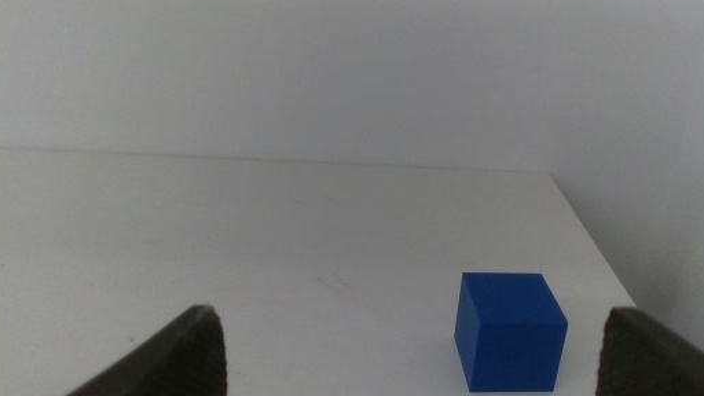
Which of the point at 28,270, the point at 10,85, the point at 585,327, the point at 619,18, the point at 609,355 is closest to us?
the point at 609,355

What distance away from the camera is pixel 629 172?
2.139 ft

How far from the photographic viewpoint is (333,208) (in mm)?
566

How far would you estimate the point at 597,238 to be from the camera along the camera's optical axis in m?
0.686

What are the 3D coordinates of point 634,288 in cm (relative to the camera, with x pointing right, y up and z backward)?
(32.7, -10.4, -71.2)

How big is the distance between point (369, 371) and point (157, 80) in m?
0.393

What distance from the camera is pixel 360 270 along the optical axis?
473 mm

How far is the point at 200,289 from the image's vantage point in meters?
0.443

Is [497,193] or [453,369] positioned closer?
[453,369]

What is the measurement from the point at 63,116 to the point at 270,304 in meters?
0.357

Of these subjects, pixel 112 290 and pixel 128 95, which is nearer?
pixel 112 290

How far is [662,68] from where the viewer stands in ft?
1.982

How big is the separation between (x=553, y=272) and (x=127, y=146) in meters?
0.444

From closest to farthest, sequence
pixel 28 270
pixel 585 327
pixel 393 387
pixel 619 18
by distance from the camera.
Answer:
pixel 393 387
pixel 585 327
pixel 28 270
pixel 619 18

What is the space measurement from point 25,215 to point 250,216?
185mm

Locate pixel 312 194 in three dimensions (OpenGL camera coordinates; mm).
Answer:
(-37, 3, -588)

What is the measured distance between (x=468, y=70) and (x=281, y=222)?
0.241 m

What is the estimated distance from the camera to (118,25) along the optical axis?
0.603m

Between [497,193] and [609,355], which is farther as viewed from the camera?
[497,193]

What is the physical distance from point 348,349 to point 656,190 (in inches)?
17.26

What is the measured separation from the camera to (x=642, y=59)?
60.1 cm

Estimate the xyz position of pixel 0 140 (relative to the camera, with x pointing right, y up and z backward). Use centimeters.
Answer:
(-36.4, 5.9, -66.0)

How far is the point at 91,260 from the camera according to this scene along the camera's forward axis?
471 millimetres
